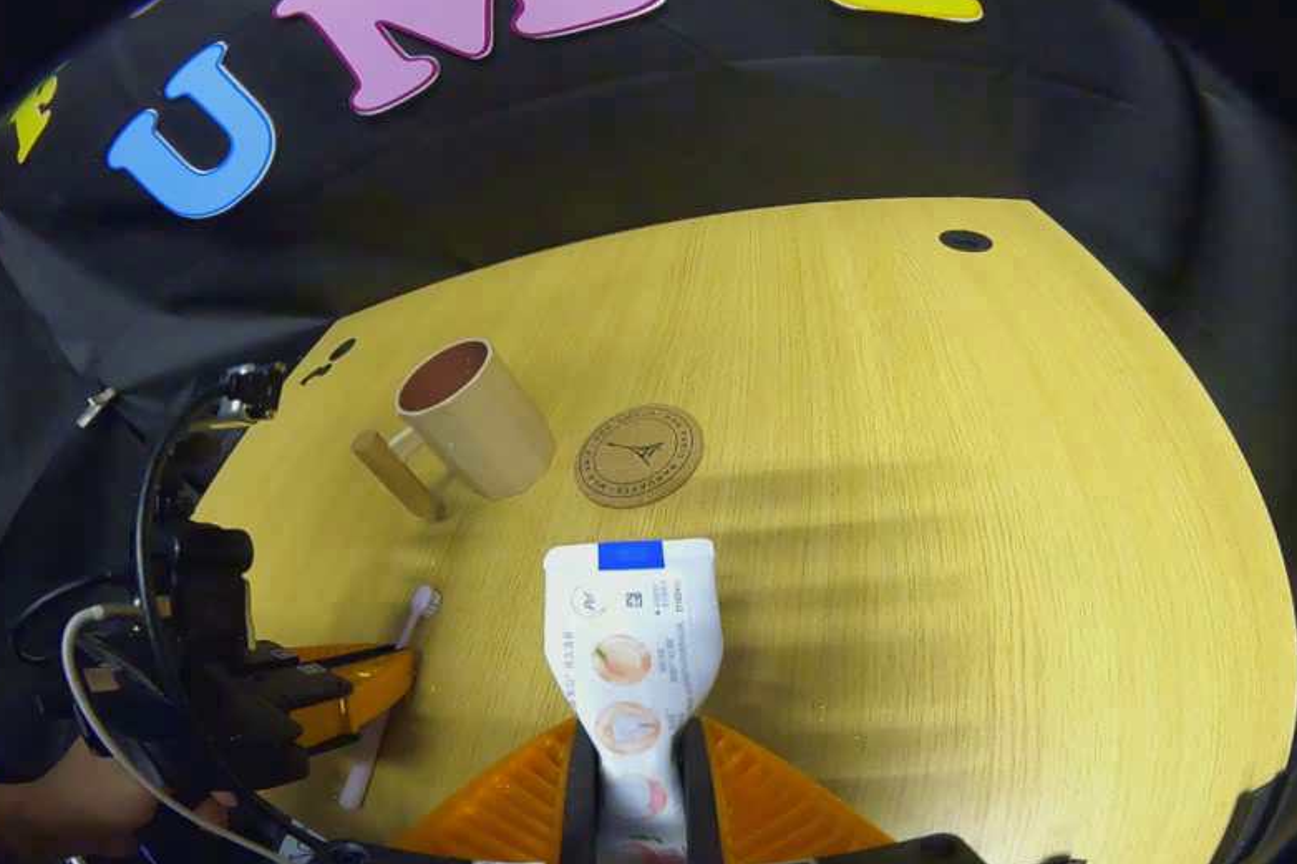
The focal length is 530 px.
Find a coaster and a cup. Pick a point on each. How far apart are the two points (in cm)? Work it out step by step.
Coaster: pixel (639, 456), depth ≈ 36.5 cm
Cup: pixel (475, 415), depth ≈ 33.9 cm
Gap in the image plane ≈ 11.3 cm
Depth gap = 36.5 − 33.9 = 2.6 cm
Total distance = √(gap in the image plane² + depth gap²) = √(11.3² + 2.6²) = 11.6 cm
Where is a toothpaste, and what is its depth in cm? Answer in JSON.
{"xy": [634, 647], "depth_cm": 13.4}
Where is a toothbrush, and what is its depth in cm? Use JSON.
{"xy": [367, 760], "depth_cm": 28.1}
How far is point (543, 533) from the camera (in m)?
0.36
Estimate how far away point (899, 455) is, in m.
0.28
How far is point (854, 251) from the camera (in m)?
0.44
